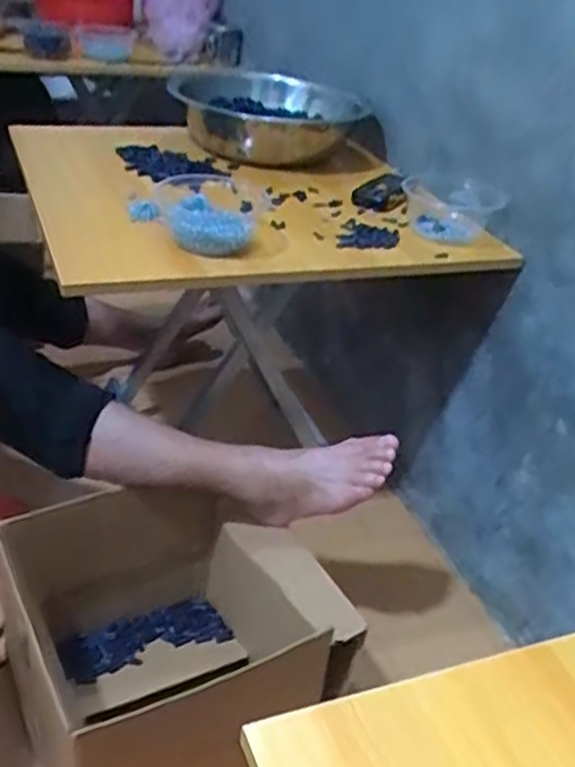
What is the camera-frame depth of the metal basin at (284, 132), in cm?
135.6
